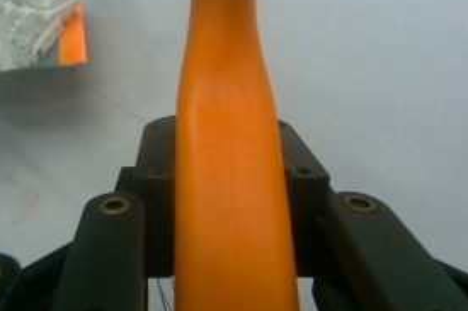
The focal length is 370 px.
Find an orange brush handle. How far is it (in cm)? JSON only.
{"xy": [235, 289], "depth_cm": 6.4}
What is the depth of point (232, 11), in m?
0.09
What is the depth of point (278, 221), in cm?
7.0
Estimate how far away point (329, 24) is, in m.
0.28
